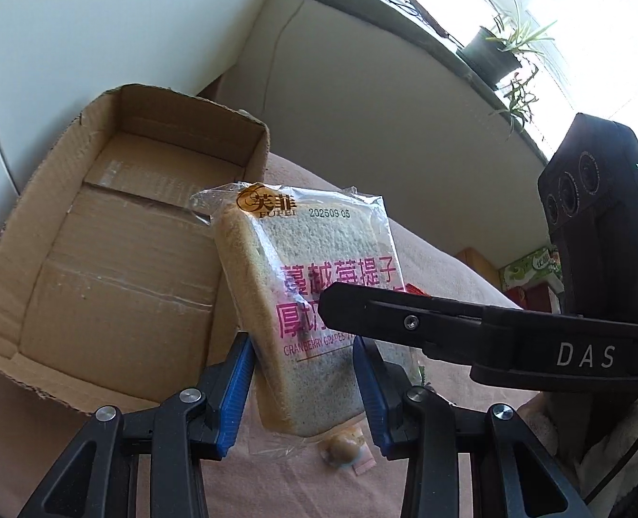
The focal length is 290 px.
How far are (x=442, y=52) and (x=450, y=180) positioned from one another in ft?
1.228

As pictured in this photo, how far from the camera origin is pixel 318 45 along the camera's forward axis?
1.695 ft

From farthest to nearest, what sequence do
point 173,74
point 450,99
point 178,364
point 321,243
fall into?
1. point 450,99
2. point 173,74
3. point 178,364
4. point 321,243

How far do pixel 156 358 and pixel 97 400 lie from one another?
0.060 meters

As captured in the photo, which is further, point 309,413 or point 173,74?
point 173,74

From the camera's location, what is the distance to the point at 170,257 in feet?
0.699

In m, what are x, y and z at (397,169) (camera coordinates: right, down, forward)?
(0.221, -0.249, 0.770)

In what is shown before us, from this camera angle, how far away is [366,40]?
1.618 feet

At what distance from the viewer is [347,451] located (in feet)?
0.665

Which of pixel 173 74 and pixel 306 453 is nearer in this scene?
pixel 306 453

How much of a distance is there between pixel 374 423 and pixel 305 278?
0.063 meters

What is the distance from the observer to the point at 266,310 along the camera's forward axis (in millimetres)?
106

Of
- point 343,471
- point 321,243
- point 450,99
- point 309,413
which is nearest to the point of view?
point 309,413

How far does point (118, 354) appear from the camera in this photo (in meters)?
0.162

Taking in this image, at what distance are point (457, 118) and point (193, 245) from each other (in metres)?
0.670

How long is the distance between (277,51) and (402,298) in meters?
0.669

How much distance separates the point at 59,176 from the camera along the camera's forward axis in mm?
154

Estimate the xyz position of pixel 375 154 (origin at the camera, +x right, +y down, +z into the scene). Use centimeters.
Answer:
(15.3, -28.2, 74.3)

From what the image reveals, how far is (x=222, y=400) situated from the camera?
7.4 cm

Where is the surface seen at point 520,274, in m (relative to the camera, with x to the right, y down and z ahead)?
(0.775, 0.055, 0.926)

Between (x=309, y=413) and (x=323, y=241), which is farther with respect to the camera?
(x=323, y=241)

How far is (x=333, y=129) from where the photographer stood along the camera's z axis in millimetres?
701

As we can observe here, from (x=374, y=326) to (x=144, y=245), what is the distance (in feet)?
0.644
